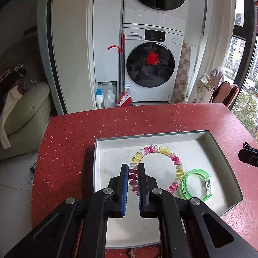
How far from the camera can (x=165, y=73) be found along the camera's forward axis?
1153 millimetres

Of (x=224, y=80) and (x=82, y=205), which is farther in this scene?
(x=224, y=80)

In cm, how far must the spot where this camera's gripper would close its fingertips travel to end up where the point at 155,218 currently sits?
12.6

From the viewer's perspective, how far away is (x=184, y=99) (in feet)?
4.760

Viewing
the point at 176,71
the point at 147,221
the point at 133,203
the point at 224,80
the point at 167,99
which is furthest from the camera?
the point at 167,99

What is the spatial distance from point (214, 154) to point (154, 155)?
164 mm

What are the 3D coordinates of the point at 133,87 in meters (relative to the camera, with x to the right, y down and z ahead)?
(0.040, -0.434, 1.235)

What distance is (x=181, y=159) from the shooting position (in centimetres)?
25.7

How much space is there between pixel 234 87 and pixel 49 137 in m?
1.253

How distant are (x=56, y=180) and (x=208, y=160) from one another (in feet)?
1.188

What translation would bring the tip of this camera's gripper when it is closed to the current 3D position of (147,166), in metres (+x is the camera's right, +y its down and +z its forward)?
(0.034, 0.037, 0.116)

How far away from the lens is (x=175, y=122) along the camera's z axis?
356 mm

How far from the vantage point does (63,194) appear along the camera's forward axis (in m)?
0.196

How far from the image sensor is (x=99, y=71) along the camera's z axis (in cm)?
109.7

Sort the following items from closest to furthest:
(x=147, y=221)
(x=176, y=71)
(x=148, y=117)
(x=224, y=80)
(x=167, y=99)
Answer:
1. (x=147, y=221)
2. (x=148, y=117)
3. (x=224, y=80)
4. (x=176, y=71)
5. (x=167, y=99)

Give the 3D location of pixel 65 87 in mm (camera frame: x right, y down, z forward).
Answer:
(-501, -337, 844)

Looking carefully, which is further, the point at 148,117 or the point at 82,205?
the point at 148,117

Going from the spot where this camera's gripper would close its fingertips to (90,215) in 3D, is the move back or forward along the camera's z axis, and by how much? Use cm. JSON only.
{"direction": "back", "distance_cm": 7.5}

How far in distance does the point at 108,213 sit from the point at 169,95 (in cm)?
145.9

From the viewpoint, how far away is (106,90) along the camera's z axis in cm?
118.8

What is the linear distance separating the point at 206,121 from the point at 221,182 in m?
0.228

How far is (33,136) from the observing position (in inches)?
26.79

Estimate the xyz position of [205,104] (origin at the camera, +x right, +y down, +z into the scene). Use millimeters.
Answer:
(331, -112, 450)

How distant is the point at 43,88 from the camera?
740 millimetres

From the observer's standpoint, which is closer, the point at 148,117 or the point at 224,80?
the point at 148,117

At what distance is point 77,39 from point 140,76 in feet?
2.361

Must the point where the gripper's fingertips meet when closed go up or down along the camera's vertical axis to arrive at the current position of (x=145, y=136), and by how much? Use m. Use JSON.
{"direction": "up", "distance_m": 0.027}
